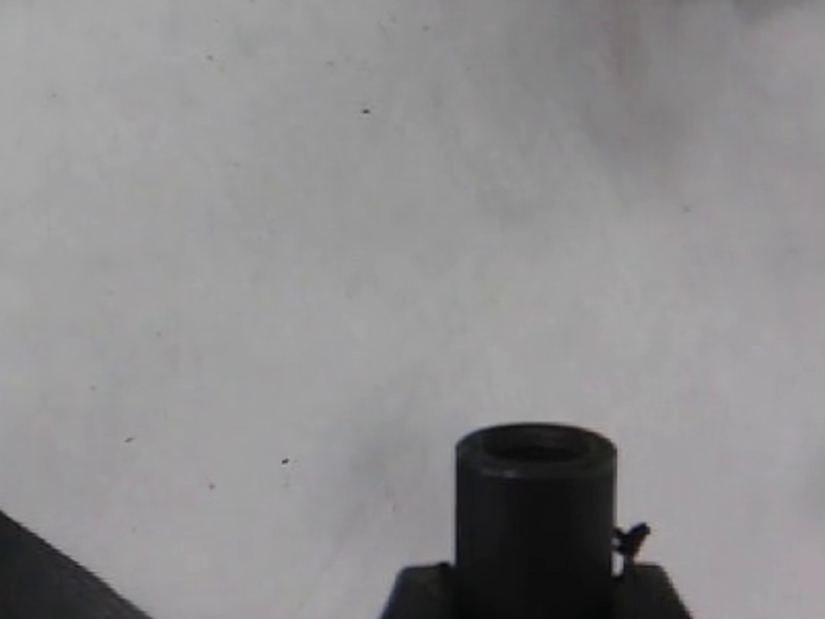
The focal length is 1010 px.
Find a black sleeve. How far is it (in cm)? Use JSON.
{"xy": [531, 498], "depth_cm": 10.4}
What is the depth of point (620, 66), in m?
0.30
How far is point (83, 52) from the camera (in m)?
0.32
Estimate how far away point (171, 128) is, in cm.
31.6
